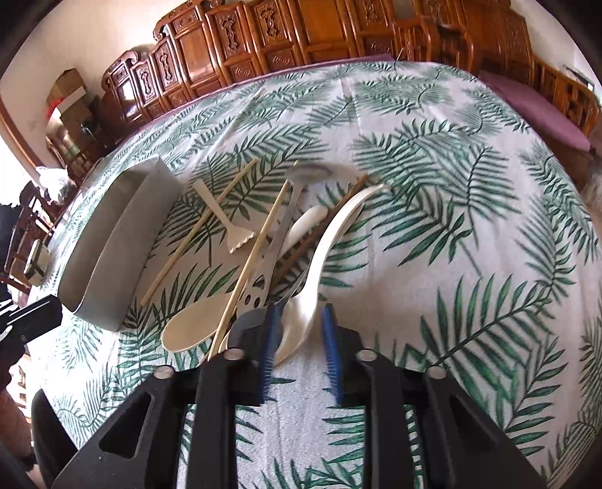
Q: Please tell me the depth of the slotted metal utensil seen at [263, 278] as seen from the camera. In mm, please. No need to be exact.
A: 152 millimetres
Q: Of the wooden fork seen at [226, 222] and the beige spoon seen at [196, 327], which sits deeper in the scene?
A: the wooden fork
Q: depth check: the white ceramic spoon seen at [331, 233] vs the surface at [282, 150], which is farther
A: the surface at [282, 150]
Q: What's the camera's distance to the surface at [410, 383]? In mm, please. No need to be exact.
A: 66 millimetres
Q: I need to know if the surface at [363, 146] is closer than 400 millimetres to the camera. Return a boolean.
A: true
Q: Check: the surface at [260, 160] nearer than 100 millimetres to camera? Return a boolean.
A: false
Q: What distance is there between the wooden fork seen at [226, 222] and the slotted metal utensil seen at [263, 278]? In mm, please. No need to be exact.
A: 72 millimetres
